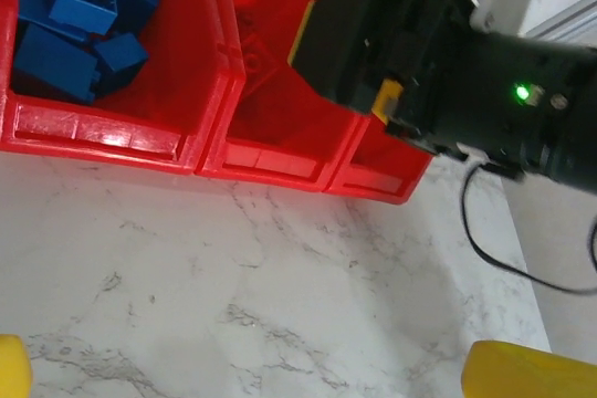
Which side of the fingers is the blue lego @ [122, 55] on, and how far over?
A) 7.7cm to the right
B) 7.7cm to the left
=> B)
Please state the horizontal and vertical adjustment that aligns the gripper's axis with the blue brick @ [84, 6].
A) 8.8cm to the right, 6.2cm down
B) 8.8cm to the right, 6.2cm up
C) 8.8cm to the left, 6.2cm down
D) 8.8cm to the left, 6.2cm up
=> D)
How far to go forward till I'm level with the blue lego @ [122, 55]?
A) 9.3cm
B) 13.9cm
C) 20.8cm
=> C)
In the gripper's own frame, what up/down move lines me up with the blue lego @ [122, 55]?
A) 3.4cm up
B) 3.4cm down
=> A)
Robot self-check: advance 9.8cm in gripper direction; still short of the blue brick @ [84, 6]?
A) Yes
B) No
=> A)
